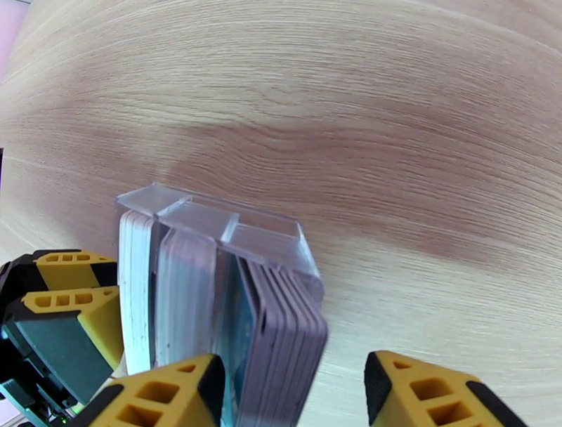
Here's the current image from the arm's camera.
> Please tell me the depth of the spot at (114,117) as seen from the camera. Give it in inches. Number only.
6.5
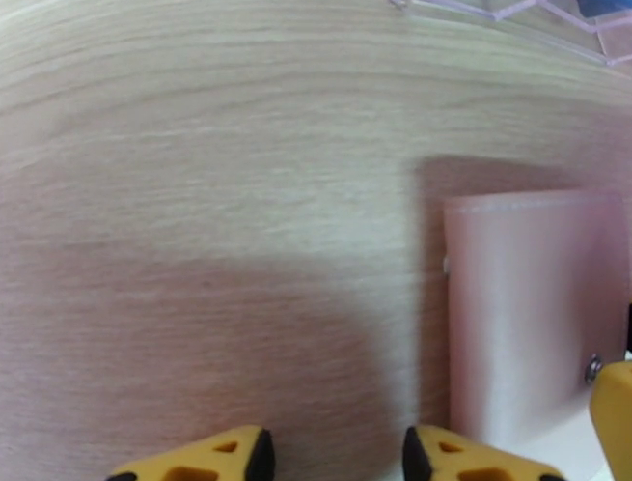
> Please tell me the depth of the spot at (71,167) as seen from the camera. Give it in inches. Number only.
3.3
